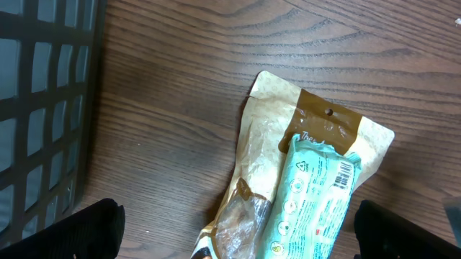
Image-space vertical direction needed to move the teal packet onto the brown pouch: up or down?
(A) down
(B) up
B
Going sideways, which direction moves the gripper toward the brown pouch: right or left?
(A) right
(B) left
A
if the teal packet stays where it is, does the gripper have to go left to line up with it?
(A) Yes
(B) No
B
